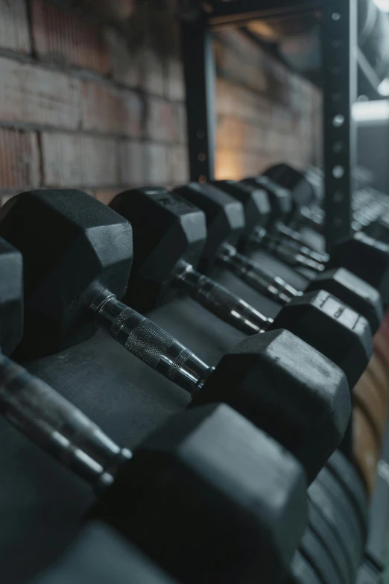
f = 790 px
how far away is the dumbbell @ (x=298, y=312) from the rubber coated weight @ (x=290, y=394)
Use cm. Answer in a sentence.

They're about 15.2 cm apart.

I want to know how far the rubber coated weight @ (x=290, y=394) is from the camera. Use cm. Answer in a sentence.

That's 64.9 cm.

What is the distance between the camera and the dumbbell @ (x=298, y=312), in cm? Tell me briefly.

78.5 cm from the camera.

